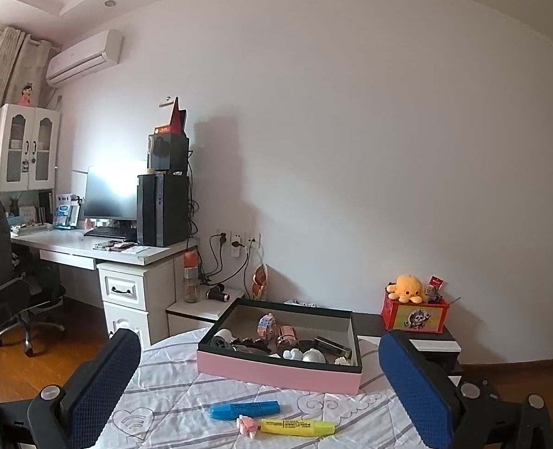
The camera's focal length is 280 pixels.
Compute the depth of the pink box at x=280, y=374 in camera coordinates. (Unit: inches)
16.2 in
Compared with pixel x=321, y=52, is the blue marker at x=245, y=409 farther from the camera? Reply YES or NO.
NO
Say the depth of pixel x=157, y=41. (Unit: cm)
159.9 cm
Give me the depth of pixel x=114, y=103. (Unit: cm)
169.3 cm
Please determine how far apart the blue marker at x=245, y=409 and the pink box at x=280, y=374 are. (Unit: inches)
3.6 in
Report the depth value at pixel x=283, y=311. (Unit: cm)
63.8 cm
